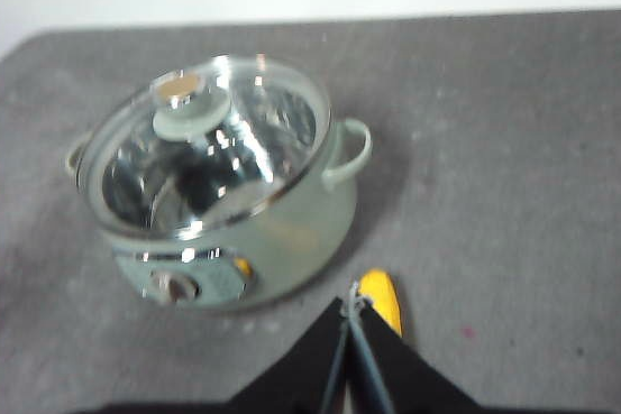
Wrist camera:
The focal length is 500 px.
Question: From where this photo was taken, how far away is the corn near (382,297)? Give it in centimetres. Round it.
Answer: It's roughly 44 centimetres from the lens.

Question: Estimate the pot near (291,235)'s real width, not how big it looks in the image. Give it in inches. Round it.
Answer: That'd be about 9 inches.

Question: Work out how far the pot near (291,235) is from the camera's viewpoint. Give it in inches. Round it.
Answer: 17 inches.

